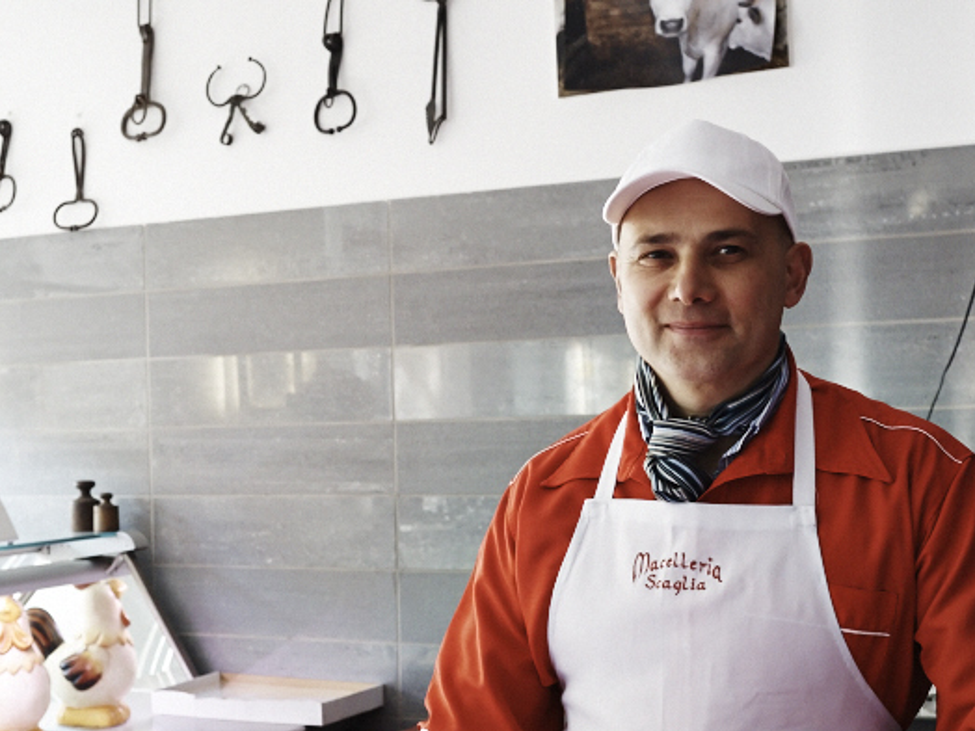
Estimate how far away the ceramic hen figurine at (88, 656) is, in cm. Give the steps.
Endpoints: (80, 586), (102, 729)
Actual size: about 36.2 cm
Size in the image = sqrt((102 - 80)^2 + (729 - 586)^2) = 145 px
Focal length: about 1470 px
Depth = focal length * actual size / size in the image = 1470 * 36.2 / 145 = 367.0 cm
